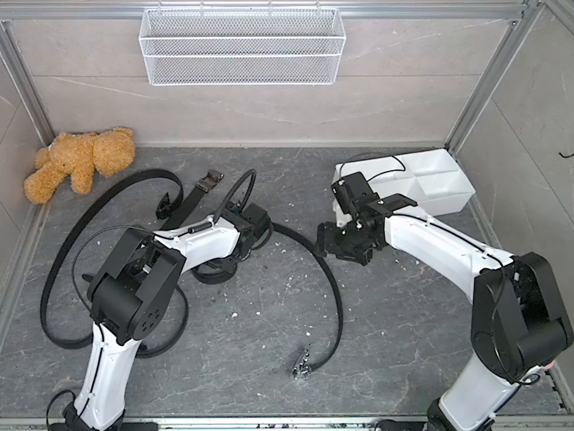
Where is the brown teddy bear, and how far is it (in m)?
(107, 152), 1.081 m
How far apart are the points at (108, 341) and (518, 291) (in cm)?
53.7
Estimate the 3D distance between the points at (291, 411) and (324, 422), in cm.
6.3
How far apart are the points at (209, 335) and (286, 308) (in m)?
0.176
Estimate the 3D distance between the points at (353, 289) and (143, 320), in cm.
57.1
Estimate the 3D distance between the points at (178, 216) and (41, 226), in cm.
35.7
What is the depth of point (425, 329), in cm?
89.7
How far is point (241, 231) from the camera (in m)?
0.718
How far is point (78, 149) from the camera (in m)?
1.083
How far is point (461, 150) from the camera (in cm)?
126.5
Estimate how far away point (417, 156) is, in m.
1.120
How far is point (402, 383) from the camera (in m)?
0.825
